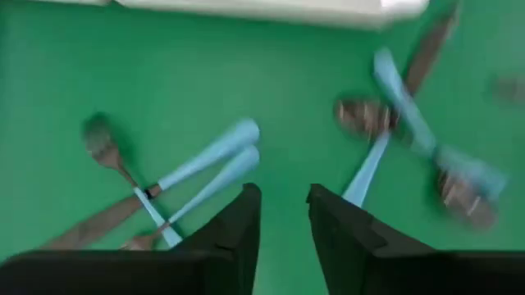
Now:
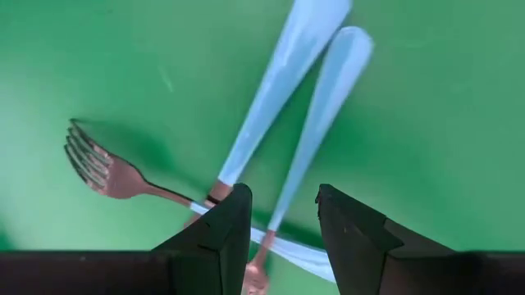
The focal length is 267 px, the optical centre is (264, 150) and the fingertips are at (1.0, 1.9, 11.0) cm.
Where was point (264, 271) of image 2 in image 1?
[152, 245]
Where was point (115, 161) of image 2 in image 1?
[111, 143]
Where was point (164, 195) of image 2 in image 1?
[125, 175]
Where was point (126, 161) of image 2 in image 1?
[117, 147]
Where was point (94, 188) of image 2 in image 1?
[88, 148]
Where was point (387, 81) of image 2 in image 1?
[259, 178]
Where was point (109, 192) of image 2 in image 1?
[96, 158]
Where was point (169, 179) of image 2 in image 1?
[130, 170]
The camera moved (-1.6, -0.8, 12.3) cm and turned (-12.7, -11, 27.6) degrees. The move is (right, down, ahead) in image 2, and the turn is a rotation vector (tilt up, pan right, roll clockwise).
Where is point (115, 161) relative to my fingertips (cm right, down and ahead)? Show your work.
Match in image 1: (111, 143)
Lens distortion: small
Corrected for the turn = (111, 143) rotated by (12.7, 11, -27.6) degrees = (171, 143)
Parallax in x = 171 - 115 = 56 px
Pixels from centre = 171 - 264 = -93 px
Depth = (focal length * move right - pixels from centre * move ahead) / parallax = (267 * (-1.6) - (-93) * 12.3) / 56 = (-427.2 - (-1143.9)) / 56 = 716.7 / 56 = 12.8 cm
Right of the camera = (x - centre x) * depth / focal length = (115 - 264) * 12.8 / 267 = -7.1 cm
Down from the camera = (y - centre y) * depth / focal length = (161 - 150) * 12.8 / 267 = 0.5 cm
Offset = (right, down, depth) - fingertips = (-7.1, 0.5, 12.8) - (1.0, 1.9, 11.0) = (-8.1, -1.4, 1.8) cm
Is that point where the fingertips would close? no
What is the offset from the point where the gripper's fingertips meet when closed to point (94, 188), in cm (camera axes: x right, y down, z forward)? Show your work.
Match in image 1: (88, 148)
Lens distortion: small
Corrected for the turn = (88, 148) rotated by (12.7, 11, -27.6) degrees = (157, 156)
Parallax in x = 157 - 94 = 63 px
Pixels from centre = 157 - 264 = -107 px
Depth = (focal length * move right - pixels from centre * move ahead) / parallax = (267 * (-1.6) - (-107) * 12.3) / 63 = (-427.2 - (-1316.1)) / 63 = 888.9 / 63 = 14.1 cm
Right of the camera ≈ -9.1 cm
Down from the camera ≈ 2.1 cm
Offset = (right, down, depth) - fingertips = (-9.1, 2.1, 14.1) - (1.0, 1.9, 11.0) = (-10.1, 0.2, 3.1) cm
Is that point where the fingertips would close? no
